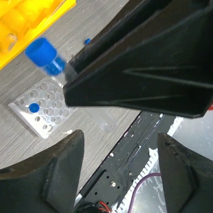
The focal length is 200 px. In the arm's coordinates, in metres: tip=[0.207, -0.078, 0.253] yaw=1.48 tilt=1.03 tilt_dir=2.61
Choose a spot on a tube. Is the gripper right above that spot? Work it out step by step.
Tube: at (49, 58)
Spot straight below the gripper: (42, 123)
Offset right in the image ≈ -0.060 m (measured in the arm's xy plane; from this camera angle, the point appears right of the landing spot)
Offset up in the image ≈ 0.041 m
Image right, in the arm's axes = (cos(yaw), sin(yaw)) = (cos(1.48), sin(1.48)) = (0.091, 0.996)
Image up, in the arm's axes = (-sin(yaw), cos(yaw)) = (-0.996, 0.091)
Move = offset right * image right + offset up * image up = -0.060 * (0.091, 0.996) + 0.041 * (-0.996, 0.091) = (-0.046, -0.056) m
Target = tip + move = (0.207, -0.078) + (-0.046, -0.056) = (0.161, -0.134) m
Distance to move = sqrt((-0.046)^2 + (-0.056)^2) = 0.072 m
Lined up (within 0.02 m)? 0.072 >= 0.02, so no
